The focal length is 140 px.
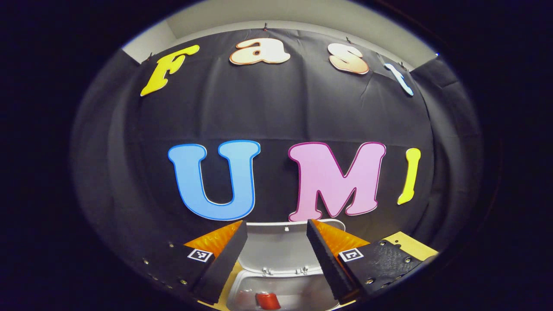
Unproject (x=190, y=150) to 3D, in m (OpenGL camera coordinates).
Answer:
(-0.290, 0.030, -0.397)

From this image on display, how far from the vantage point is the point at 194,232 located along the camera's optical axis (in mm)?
453

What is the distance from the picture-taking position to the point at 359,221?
43.4cm

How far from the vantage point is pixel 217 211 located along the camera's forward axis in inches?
16.58

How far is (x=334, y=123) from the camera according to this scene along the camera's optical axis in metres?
0.409

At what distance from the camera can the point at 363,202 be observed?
423 mm

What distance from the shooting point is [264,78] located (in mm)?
396

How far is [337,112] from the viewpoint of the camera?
1.337 feet

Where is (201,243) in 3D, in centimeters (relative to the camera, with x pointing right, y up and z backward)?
(-6.1, -7.8, -7.9)

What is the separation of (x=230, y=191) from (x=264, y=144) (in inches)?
8.09

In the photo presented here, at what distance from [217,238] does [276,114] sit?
0.393 meters

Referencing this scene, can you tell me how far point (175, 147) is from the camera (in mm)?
393

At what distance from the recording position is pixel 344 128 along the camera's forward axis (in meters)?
0.410

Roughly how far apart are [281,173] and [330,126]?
9.15 inches

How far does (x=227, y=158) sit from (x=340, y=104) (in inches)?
16.78

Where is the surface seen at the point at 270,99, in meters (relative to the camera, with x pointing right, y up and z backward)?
(-0.020, 0.212, -0.401)

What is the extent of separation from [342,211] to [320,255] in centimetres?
42.1

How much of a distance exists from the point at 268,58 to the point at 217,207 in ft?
2.142
